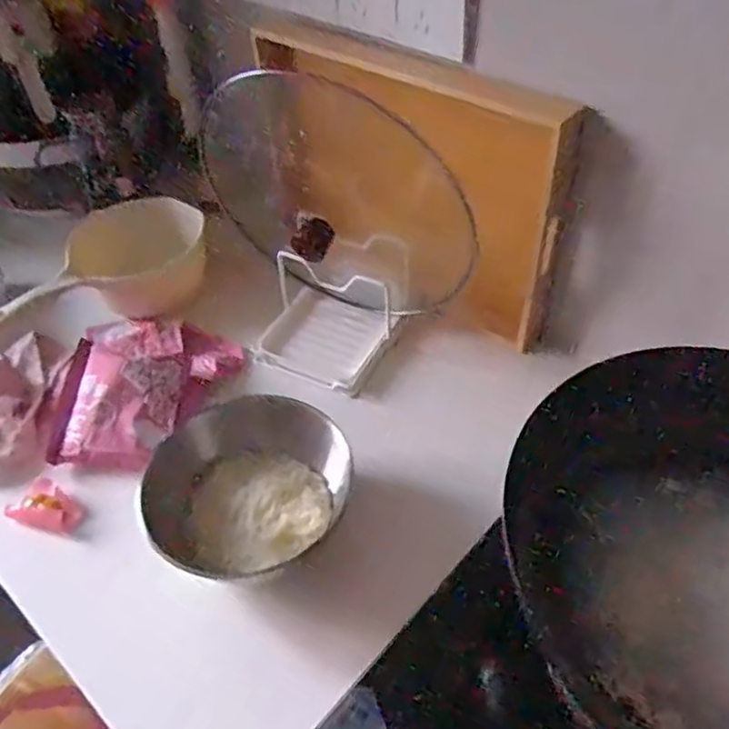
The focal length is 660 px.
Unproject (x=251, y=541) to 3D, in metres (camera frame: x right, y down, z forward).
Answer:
(-0.102, 0.160, 0.594)

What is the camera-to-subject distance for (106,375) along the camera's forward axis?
2.312 feet

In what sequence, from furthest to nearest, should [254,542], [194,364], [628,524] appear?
[194,364] → [254,542] → [628,524]

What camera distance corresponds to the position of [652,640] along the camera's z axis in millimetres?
469

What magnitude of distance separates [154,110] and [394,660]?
30.80 inches

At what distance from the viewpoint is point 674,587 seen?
491 mm

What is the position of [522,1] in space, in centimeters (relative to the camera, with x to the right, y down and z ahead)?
(14.5, -33.4, 60.4)

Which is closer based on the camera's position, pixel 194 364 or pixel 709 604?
pixel 709 604

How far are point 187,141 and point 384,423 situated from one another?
21.32 inches

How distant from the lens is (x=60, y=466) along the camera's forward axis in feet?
2.199

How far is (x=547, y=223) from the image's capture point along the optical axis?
0.655m

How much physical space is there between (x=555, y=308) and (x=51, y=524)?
0.557m

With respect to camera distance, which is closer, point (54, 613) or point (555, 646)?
point (555, 646)

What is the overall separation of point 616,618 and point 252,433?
0.355 metres

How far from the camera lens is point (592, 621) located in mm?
485

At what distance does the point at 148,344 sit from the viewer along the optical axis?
0.778m

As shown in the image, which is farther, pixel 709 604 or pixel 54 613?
pixel 54 613

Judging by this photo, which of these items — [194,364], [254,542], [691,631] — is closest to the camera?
[691,631]

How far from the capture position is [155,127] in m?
0.937

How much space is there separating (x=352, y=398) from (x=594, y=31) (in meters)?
0.426

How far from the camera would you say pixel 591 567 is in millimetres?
504

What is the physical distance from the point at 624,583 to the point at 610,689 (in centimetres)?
7.6

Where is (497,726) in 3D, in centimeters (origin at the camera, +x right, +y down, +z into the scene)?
(9.6, 26.1, 47.3)
